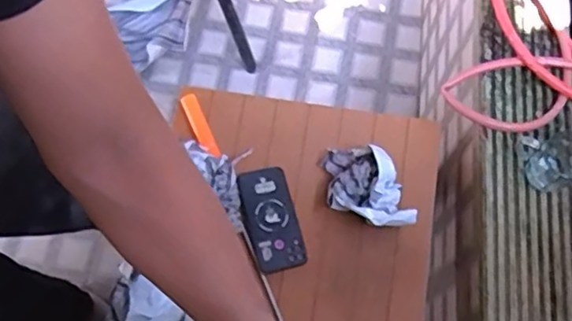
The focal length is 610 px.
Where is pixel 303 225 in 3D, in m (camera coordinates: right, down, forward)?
(0.028, 0.104, 0.980)

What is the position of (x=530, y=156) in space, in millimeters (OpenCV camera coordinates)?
(363, -6, 906)

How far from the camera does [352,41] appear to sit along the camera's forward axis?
1582 millimetres

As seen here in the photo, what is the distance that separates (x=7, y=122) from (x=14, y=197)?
0.310 ft

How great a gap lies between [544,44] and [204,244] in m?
0.781

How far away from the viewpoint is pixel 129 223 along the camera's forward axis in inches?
15.90

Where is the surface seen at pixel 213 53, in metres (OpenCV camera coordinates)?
(-0.187, -0.273, 1.563)

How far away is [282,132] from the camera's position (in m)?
1.032

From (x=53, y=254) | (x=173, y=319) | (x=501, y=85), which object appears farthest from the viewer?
(x=53, y=254)

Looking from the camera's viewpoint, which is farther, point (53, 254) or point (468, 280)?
point (53, 254)

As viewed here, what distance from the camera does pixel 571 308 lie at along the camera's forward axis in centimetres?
85.8

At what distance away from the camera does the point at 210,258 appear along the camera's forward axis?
420mm

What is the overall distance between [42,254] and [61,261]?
45 mm

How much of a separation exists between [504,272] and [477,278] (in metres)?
0.042

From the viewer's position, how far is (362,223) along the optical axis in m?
0.988

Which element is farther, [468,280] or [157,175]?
[468,280]

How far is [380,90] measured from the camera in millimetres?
1565

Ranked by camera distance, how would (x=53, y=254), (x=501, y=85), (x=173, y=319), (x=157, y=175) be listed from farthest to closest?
(x=53, y=254) > (x=501, y=85) > (x=173, y=319) > (x=157, y=175)

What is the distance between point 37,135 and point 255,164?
2.138 ft

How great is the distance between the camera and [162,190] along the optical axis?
0.396 meters

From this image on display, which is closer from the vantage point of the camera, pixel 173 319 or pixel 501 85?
pixel 173 319

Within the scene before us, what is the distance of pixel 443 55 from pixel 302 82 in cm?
41.7

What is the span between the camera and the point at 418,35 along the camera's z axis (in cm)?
157.8
